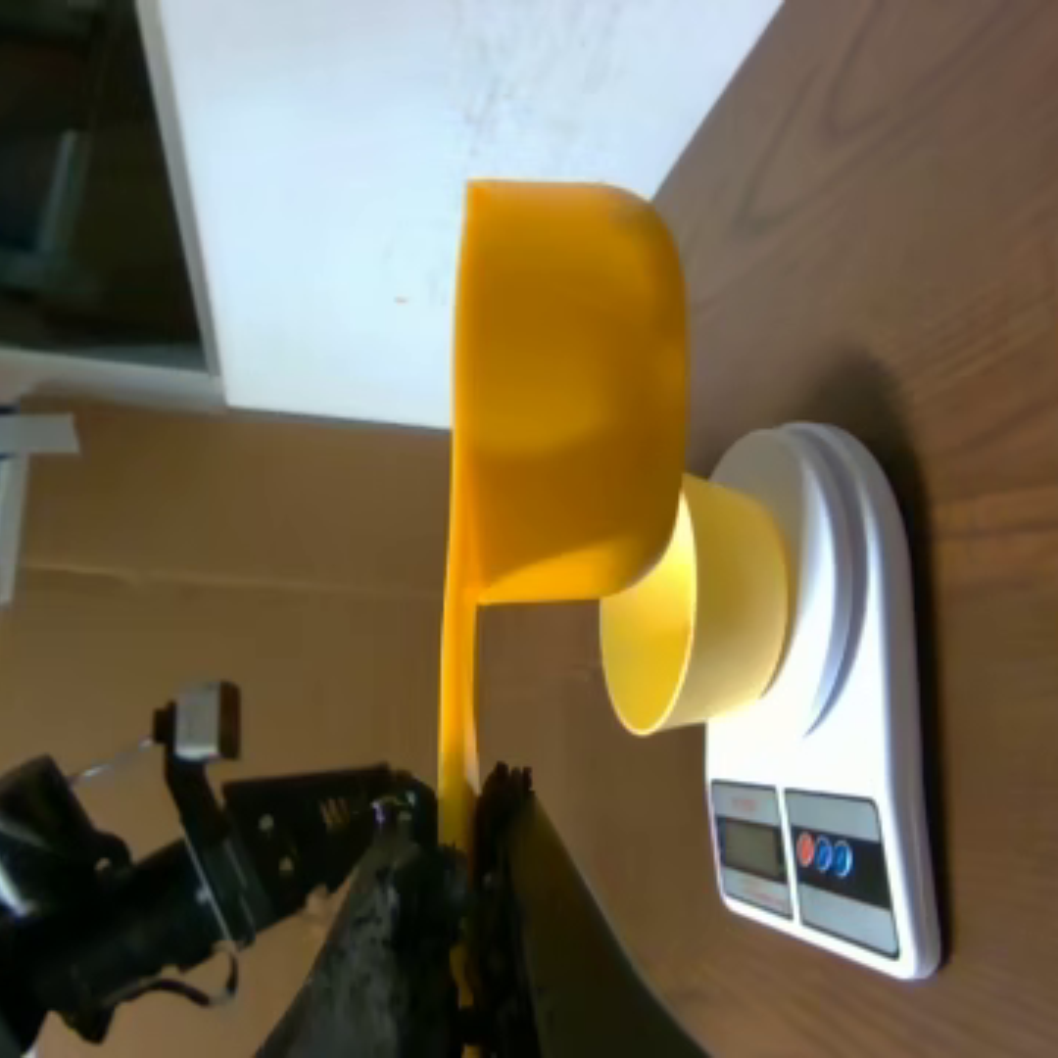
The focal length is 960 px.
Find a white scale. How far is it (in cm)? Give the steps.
Position in the image: (812, 753)
Edge pixels: (787, 428), (830, 949)
Apparent span = sqrt((830 - 787)^2 + (949 - 428)^2) = 523 px
Real span: about 21.0 cm
Distance from the camera = focal length * real span / apparent span = 960 * 21.0 / 523 = 38.5 cm
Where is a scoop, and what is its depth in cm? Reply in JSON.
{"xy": [571, 283], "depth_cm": 9.6}
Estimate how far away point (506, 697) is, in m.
1.051
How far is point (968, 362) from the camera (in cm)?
34.6
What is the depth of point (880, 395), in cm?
40.1
